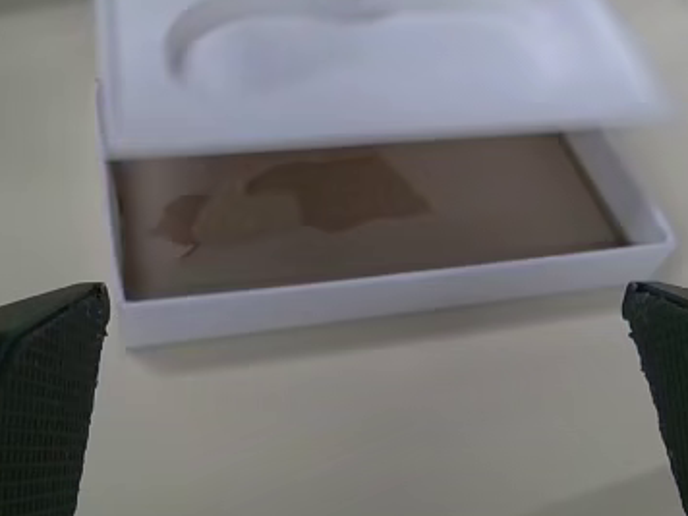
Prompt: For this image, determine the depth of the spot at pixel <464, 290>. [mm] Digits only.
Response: 239

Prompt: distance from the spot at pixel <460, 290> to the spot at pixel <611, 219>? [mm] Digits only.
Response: 72

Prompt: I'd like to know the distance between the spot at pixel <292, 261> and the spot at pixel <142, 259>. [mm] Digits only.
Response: 47

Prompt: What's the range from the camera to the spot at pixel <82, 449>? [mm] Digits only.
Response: 87

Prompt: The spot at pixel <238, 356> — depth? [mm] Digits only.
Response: 220

